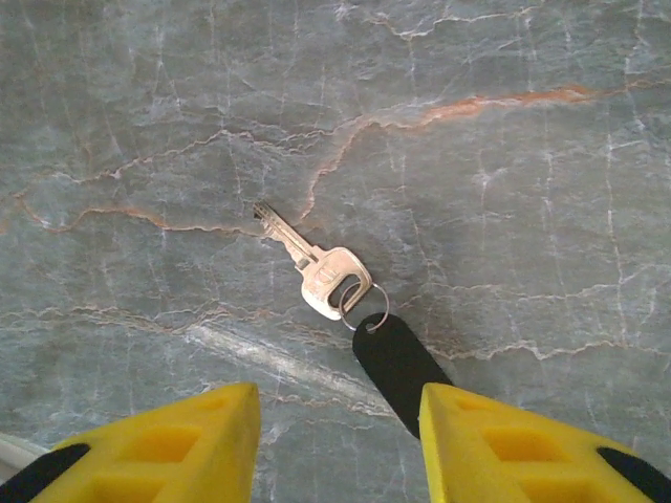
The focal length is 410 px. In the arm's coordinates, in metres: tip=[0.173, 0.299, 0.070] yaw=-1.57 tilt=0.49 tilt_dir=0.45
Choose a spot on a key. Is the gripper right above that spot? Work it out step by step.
Key: at (333, 278)
Going straight down, the gripper lands at: (370, 351)
Error right in the picture: about -0.015 m
Error up in the picture: about 0.023 m
Picture right, in the arm's axes = (cos(yaw), sin(yaw)) = (cos(-1.57), sin(-1.57)) = (0.001, -1.000)
Picture up, in the arm's axes = (-sin(yaw), cos(yaw)) = (1.000, 0.001)
Move = error right * picture right + error up * picture up = -0.015 * (0.001, -1.000) + 0.023 * (1.000, 0.001) = (0.023, 0.015) m
Goal = tip + move = (0.173, 0.299) + (0.023, 0.015) = (0.196, 0.314) m
Length of the move = sqrt(0.023^2 + 0.015^2) = 0.027 m
Lined up (within 0.02 m)? 0.027 >= 0.02, so no
